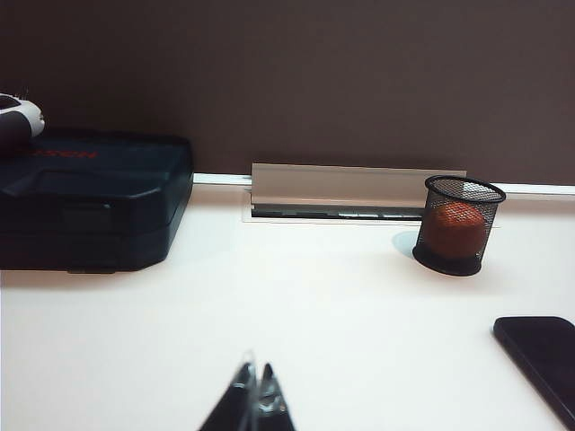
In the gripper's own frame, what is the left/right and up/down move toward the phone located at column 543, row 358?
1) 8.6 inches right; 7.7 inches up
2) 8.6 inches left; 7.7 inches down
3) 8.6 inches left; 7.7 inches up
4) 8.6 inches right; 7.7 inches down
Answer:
4)
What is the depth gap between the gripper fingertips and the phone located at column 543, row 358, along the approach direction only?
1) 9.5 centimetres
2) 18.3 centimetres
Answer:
2)
